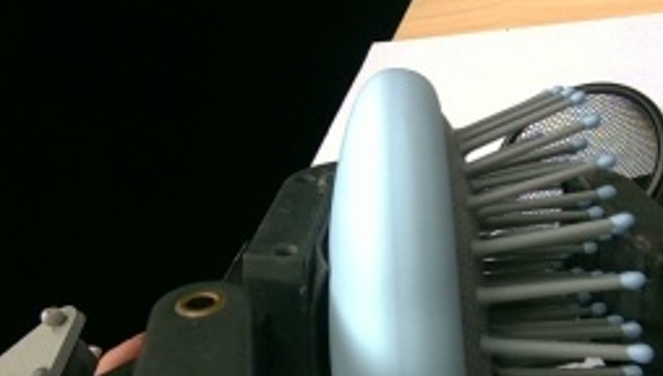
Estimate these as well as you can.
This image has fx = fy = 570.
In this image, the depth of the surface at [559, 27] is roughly 434 millimetres.
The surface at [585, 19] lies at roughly 443 millimetres from the camera.
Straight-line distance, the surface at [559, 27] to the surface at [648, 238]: 410 millimetres.
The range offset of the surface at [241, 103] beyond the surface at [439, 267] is 1247 millimetres.
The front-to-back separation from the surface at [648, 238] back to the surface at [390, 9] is 1504 millimetres.
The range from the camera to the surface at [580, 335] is 77 millimetres.
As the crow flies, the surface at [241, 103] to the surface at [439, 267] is 1281 millimetres.
